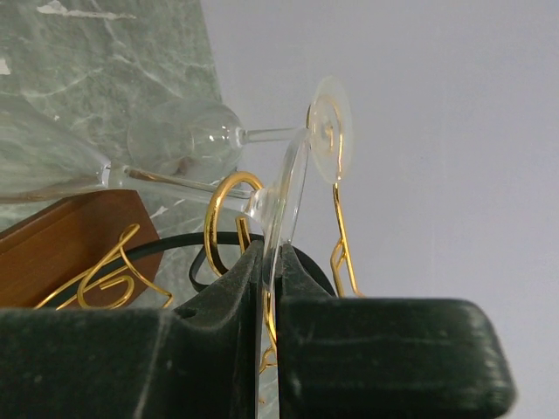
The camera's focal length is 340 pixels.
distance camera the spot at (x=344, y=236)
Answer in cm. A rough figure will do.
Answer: It's 28 cm away.
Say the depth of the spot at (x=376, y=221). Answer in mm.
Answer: It's about 483 mm away.
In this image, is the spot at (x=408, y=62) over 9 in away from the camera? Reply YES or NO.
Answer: YES
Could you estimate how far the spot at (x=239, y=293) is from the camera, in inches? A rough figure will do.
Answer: 3 in.
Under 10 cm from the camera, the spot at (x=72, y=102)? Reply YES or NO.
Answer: NO
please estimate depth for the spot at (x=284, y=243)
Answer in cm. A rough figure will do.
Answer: It's 14 cm away.
